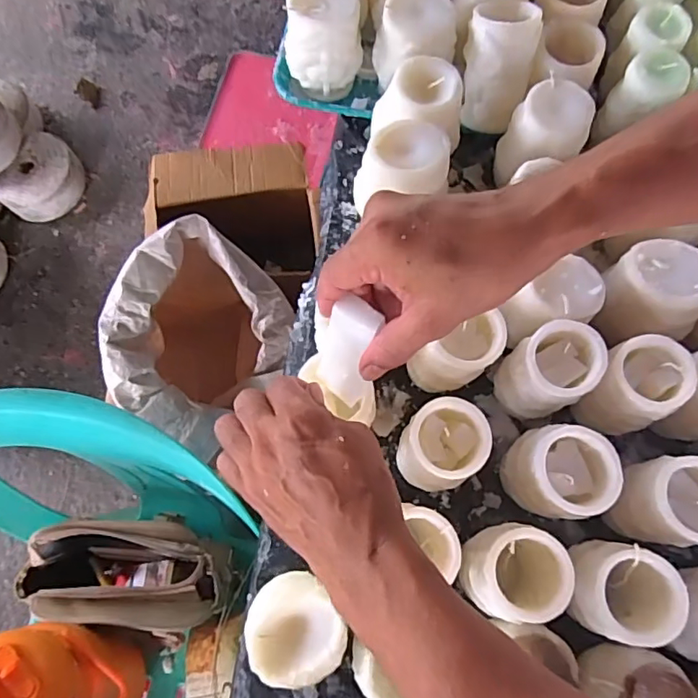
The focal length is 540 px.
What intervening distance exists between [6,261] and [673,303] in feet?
4.610

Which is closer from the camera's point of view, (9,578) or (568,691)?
(568,691)

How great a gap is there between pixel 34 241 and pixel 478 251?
135.8 cm

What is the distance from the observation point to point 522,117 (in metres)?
0.490

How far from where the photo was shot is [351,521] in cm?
29.8

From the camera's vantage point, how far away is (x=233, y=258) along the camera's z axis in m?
0.753

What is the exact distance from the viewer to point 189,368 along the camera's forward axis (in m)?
1.006

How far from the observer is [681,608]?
1.165 ft

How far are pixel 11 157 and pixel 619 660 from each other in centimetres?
146.9

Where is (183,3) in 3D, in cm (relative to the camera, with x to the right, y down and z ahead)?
(-45.7, -95.7, 150.6)

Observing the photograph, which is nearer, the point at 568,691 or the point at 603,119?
the point at 568,691

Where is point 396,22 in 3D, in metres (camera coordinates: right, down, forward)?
(0.044, -0.304, 0.507)

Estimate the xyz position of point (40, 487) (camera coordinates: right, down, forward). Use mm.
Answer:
(-643, 289, 1136)

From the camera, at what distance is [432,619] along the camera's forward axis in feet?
0.877

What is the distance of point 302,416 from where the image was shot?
12.36 inches

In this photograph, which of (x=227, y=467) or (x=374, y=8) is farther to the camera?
(x=374, y=8)

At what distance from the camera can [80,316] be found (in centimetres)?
127.9

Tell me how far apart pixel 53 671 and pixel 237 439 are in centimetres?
36.9

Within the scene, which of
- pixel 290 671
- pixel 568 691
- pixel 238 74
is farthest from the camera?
pixel 238 74

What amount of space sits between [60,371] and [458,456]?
3.598 feet

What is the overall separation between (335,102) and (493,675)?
55.0 cm

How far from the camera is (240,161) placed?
3.727 ft

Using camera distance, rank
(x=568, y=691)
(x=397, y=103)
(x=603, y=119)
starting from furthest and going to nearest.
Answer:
(x=603, y=119) → (x=397, y=103) → (x=568, y=691)
